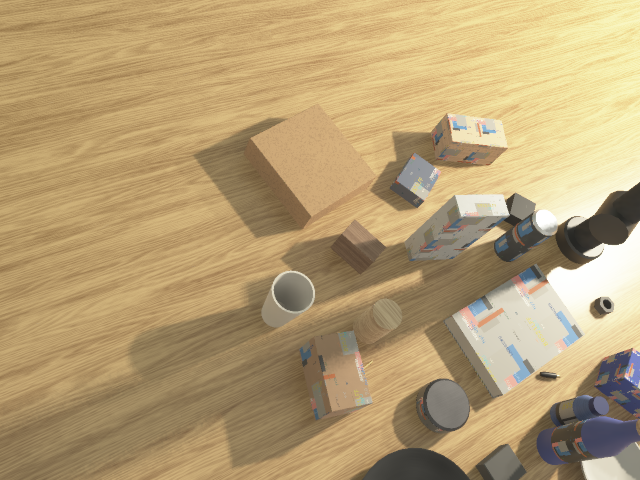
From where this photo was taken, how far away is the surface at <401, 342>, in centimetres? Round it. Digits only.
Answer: 109
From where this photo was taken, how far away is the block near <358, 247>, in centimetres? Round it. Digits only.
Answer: 107
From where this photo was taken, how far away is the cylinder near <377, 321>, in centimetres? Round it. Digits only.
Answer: 99
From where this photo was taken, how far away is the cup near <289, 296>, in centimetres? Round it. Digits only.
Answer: 102
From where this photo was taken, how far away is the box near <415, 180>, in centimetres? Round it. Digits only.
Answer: 120
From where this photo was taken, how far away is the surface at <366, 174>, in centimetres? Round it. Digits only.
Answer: 114
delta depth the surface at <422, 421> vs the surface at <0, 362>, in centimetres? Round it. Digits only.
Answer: 15
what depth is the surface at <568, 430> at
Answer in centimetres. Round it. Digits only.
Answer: 102
